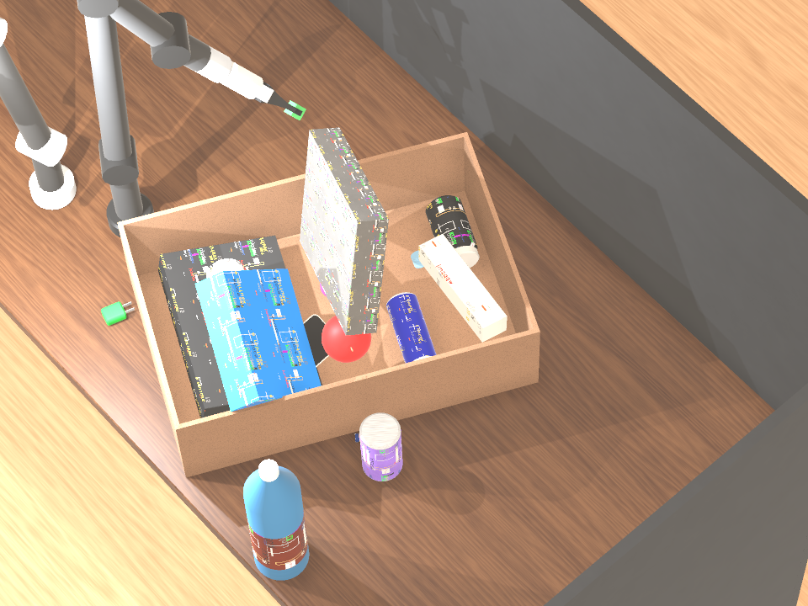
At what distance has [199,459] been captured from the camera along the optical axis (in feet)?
14.382

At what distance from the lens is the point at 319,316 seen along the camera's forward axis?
14.971 feet

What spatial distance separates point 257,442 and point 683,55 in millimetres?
1873

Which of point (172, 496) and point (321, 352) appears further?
point (172, 496)

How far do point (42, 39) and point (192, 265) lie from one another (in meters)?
0.607

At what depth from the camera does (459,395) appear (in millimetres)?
4451

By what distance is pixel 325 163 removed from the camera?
4.361 meters

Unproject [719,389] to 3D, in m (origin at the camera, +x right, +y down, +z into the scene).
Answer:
(0.518, 0.142, 4.478)

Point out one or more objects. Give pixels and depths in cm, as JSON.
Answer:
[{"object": "box", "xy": [343, 231], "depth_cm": 429.1}, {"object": "plug", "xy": [115, 312], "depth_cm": 455.9}]

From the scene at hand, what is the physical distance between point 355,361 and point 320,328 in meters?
0.115

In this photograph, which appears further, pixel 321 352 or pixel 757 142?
pixel 757 142

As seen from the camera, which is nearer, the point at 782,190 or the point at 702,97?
the point at 782,190

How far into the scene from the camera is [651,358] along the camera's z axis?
14.798 ft

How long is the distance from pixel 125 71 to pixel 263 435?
2.669ft

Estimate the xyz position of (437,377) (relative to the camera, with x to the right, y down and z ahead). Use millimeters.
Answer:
(53, 120, 4377)

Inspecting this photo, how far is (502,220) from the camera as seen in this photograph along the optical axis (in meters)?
4.652

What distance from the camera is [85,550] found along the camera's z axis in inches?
209.83

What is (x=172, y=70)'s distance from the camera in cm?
482.5
